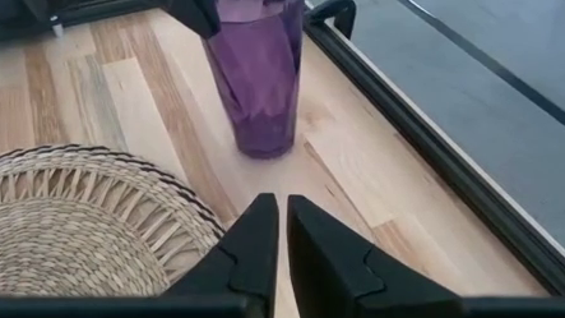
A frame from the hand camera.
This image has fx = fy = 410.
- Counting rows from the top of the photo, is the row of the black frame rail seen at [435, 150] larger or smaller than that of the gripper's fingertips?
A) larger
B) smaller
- B)
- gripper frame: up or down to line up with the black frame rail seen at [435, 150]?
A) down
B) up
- A)
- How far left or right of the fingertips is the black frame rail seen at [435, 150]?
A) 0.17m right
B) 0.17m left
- A)
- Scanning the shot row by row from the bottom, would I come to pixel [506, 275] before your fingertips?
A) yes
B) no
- A)
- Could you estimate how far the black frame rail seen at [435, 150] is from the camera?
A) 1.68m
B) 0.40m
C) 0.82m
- B)
